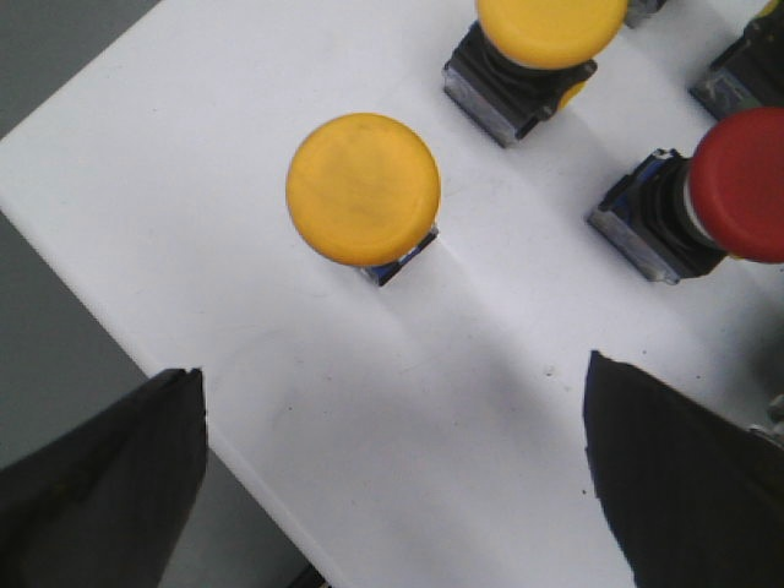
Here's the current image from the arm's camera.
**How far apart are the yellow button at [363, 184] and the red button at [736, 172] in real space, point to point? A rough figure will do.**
Looks like 0.09 m.

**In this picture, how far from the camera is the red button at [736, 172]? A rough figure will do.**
Around 0.14 m.

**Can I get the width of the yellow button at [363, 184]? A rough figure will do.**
0.04 m wide.

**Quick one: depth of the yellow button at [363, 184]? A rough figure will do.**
Depth: 0.14 m.

